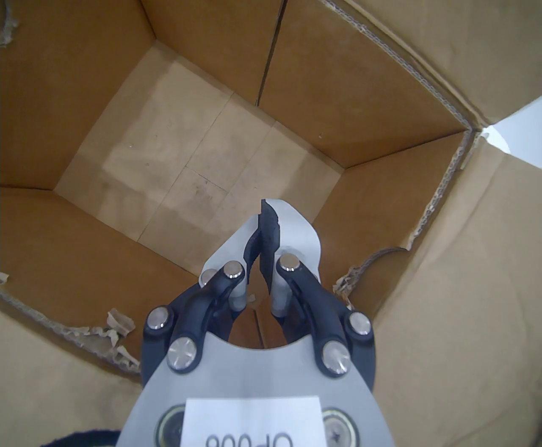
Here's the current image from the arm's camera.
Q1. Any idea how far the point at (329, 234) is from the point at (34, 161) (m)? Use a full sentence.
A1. The distance of the point at (329, 234) from the point at (34, 161) is about 0.305 m.

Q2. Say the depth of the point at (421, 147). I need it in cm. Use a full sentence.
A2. In camera coordinates, the point at (421, 147) has a depth of 15.3 cm.

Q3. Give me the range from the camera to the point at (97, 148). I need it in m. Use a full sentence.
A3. Seen from the camera, the point at (97, 148) lies at a depth of 0.235 m.

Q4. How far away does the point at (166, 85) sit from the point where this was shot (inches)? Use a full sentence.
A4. In this image, the depth of the point at (166, 85) is roughly 9.4 in.

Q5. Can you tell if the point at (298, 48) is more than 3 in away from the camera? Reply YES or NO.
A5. YES

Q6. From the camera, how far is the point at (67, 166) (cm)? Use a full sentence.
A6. Along the camera's viewing axis, the point at (67, 166) is 23.0 cm out.

